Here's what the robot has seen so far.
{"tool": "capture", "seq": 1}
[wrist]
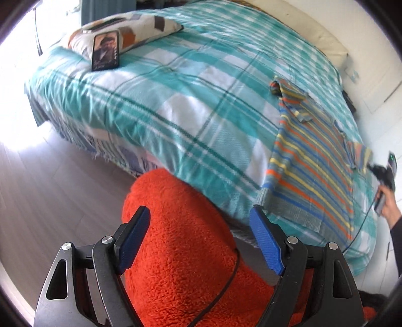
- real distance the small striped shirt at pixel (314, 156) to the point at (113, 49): 58.2 cm
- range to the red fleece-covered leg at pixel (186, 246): 17.2 cm
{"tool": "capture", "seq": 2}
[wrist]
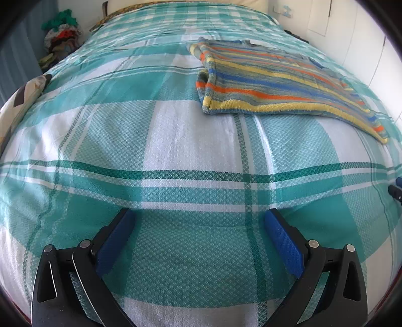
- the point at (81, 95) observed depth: 15.9 cm
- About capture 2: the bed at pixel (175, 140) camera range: 11.0 cm
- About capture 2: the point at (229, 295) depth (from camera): 6.3 cm
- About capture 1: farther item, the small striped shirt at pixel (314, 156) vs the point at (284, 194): the small striped shirt at pixel (314, 156)
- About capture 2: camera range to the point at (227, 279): 6.9 cm
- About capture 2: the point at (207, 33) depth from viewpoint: 33.8 cm
